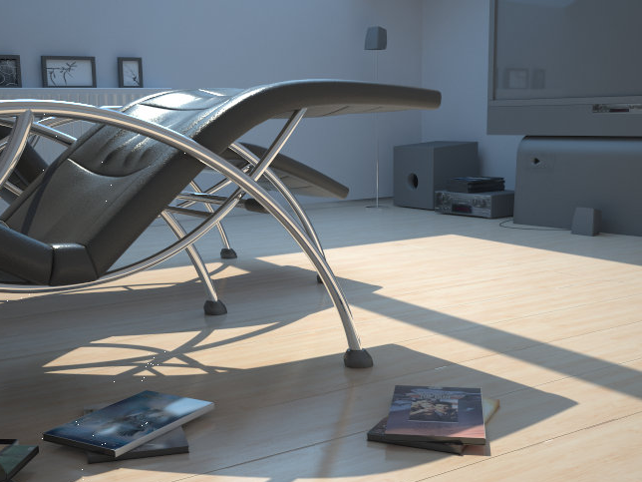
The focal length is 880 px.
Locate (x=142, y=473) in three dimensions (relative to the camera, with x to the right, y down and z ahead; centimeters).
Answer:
(-32, 42, 157)

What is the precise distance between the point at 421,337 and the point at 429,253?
1.53 metres

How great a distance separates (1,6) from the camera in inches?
185

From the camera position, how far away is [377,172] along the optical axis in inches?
234

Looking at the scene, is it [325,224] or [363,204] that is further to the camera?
[363,204]

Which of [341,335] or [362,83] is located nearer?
[362,83]

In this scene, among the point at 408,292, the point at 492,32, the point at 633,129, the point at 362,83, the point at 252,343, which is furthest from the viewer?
the point at 492,32

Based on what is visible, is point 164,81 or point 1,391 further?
point 164,81

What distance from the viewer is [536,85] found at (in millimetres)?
4931

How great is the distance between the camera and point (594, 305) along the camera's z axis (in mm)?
2914

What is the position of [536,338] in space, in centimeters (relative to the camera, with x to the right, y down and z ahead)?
(61, 28, 250)

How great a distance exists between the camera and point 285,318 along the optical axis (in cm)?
278

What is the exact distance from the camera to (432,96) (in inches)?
94.1

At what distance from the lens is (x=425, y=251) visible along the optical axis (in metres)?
4.08

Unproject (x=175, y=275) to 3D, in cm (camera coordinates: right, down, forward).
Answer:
(-59, 14, 355)

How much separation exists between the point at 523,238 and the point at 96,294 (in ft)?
7.43

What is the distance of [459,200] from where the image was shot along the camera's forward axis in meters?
5.46

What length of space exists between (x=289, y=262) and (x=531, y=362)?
5.66 ft

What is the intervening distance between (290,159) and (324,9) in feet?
9.43

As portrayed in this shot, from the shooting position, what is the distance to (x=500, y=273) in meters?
3.51

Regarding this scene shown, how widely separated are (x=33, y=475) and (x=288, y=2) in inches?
181

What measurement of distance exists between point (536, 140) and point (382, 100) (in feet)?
9.45

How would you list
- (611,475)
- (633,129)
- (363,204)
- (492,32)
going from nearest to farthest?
1. (611,475)
2. (633,129)
3. (492,32)
4. (363,204)
